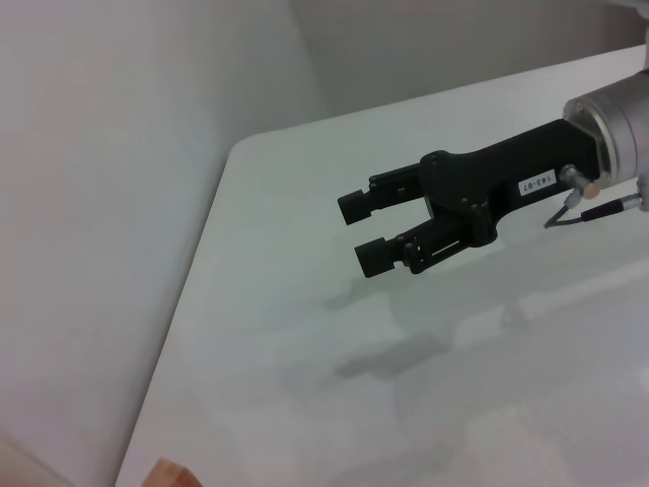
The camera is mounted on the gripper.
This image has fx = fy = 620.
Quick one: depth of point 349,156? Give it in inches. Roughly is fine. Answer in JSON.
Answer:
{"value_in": 25}
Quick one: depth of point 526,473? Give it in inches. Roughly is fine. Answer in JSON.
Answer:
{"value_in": 14}
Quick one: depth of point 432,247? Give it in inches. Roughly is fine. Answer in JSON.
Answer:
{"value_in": 14}
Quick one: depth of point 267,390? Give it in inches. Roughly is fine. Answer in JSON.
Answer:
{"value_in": 17}
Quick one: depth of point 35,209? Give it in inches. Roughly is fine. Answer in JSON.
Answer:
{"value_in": 16}
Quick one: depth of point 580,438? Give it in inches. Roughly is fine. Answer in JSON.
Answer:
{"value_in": 14}
